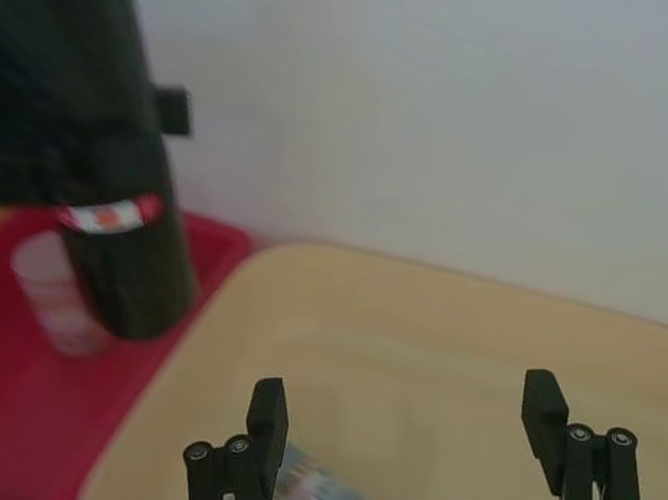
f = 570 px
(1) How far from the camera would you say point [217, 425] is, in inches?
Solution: 14.9 inches.
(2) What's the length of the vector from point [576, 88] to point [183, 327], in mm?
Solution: 262 millimeters.
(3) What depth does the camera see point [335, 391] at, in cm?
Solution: 40.6 centimeters.
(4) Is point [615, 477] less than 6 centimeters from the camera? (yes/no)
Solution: No.
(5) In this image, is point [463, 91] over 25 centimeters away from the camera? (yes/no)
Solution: Yes.
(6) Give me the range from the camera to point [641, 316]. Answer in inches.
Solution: 14.5 inches.
